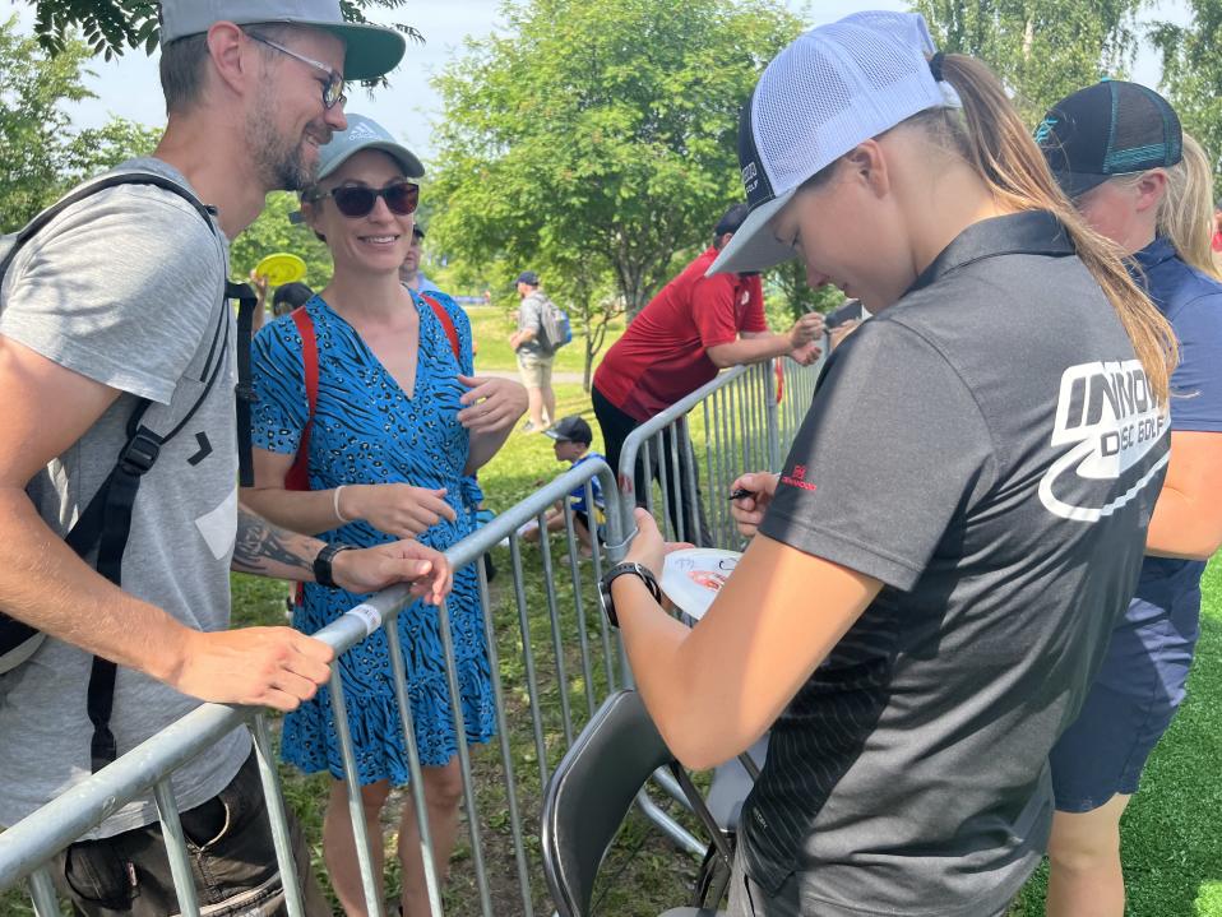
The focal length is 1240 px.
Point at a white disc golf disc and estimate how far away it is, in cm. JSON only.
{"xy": [697, 577], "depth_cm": 149.7}
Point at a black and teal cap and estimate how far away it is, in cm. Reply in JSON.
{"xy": [1109, 134], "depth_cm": 160.6}
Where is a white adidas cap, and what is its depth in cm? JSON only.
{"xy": [825, 116], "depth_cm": 112.6}
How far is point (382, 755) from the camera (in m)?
1.760
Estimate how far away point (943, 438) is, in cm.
101.3
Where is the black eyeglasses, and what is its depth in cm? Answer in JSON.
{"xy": [370, 195], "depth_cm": 182.0}
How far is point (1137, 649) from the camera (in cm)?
155.8
